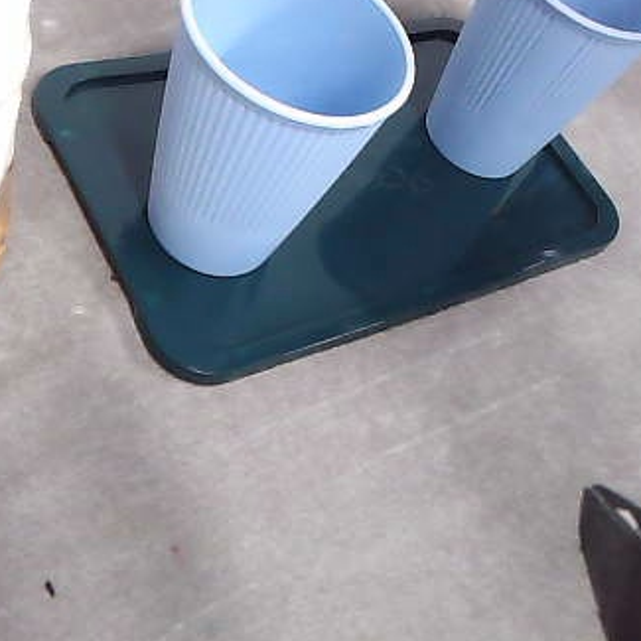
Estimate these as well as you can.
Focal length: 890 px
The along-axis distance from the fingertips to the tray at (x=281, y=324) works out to 23.6 cm.
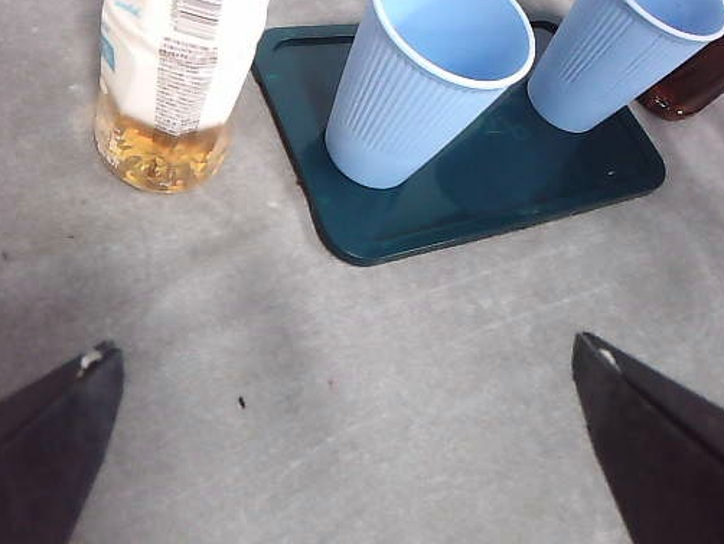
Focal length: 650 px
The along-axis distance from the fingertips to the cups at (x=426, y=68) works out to 17.8 cm.
